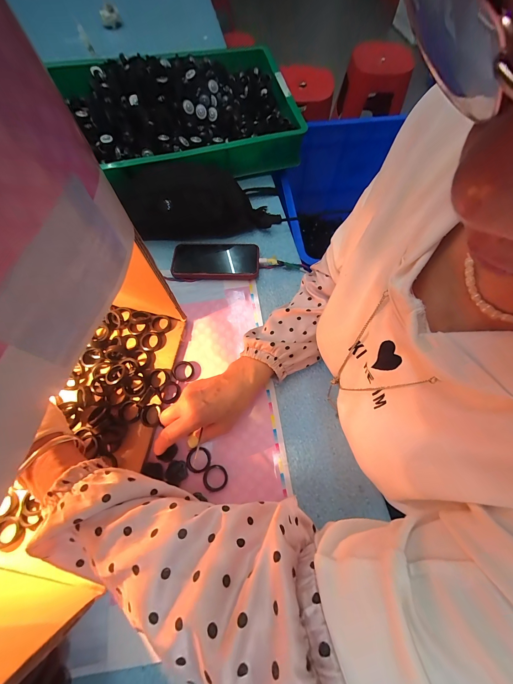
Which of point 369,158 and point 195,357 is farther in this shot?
point 369,158

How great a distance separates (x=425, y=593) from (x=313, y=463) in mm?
254

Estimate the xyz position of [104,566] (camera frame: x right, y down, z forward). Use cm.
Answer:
(-11.3, 16.6, 19.3)

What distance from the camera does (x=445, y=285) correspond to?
0.601 feet

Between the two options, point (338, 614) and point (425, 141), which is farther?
point (425, 141)

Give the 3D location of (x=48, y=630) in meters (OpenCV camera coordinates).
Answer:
(-0.191, 0.265, 0.239)

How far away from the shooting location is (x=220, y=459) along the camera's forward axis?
37.5 centimetres

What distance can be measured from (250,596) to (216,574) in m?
0.028

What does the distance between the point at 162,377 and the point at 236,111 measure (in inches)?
24.35

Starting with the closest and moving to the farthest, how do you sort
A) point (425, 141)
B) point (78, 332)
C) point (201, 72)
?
point (78, 332) → point (425, 141) → point (201, 72)

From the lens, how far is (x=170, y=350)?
1.400 ft

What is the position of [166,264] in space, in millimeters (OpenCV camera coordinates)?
(-187, -159, 539)

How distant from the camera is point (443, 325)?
18.2cm

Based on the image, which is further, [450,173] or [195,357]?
[195,357]

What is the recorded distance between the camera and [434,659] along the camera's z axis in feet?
0.379

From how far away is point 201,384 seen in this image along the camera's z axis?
14.09 inches

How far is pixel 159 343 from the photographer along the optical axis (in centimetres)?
42.9

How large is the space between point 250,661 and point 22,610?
0.273 meters

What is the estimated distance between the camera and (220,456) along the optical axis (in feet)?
1.236

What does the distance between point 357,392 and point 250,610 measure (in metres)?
0.200

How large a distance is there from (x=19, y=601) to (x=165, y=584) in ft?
0.771

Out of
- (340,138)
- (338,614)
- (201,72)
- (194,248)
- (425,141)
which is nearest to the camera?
(338,614)

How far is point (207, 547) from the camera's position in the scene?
18.9 centimetres
